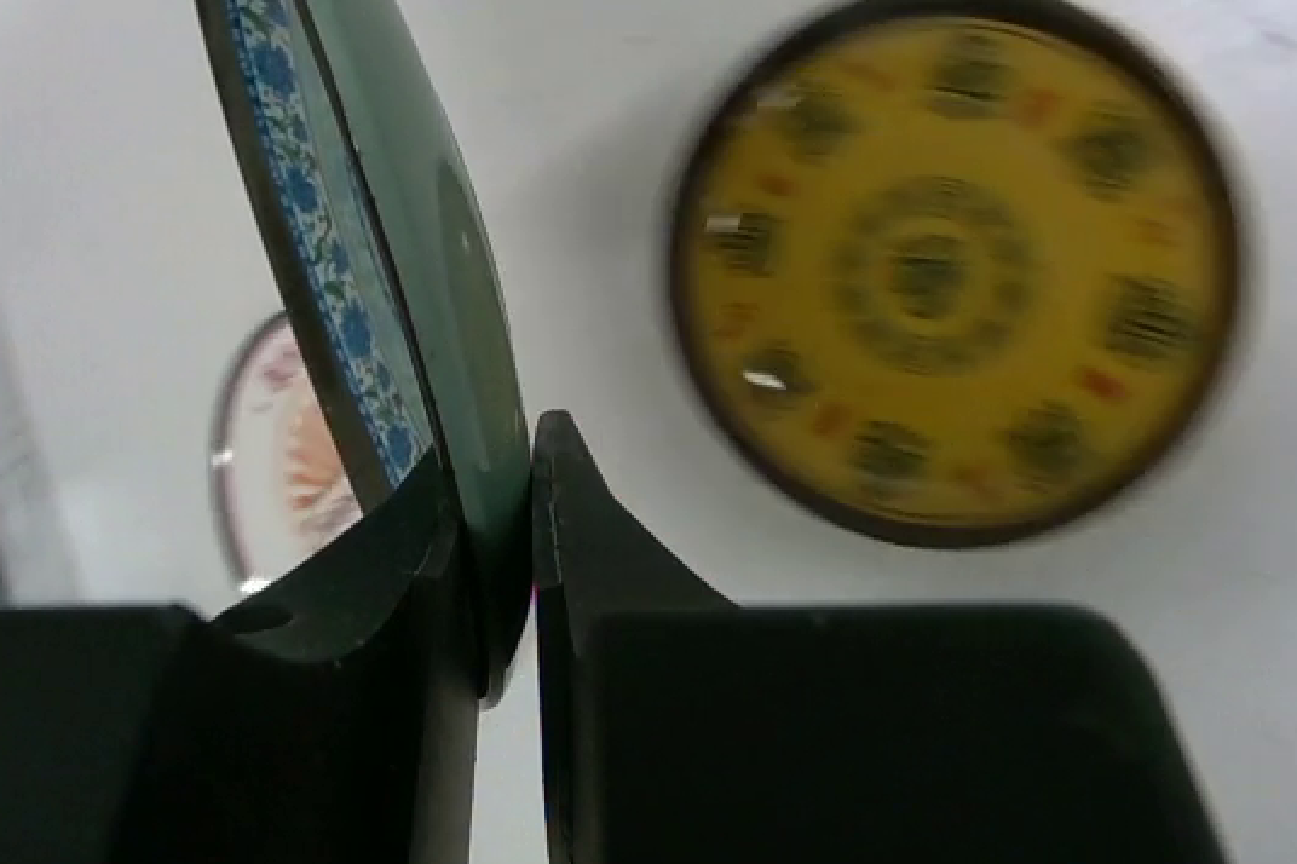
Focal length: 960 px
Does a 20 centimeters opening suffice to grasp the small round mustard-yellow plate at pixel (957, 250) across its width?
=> Yes
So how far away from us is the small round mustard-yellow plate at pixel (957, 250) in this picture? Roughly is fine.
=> 26 centimeters
